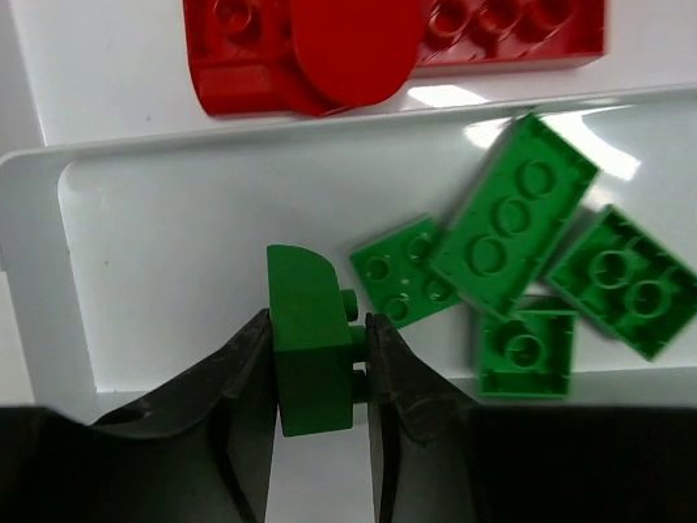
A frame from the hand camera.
Q: How far into the scene is the point at x=334, y=152, counting from the camera?
A: ~191 millimetres.
Q: the point at x=213, y=3 or the point at x=340, y=81 nearer to camera
A: The point at x=340, y=81.
Q: How far would I have to move to get from the point at x=548, y=81 to the point at x=364, y=96 in a straight line?
A: ~76 millimetres.
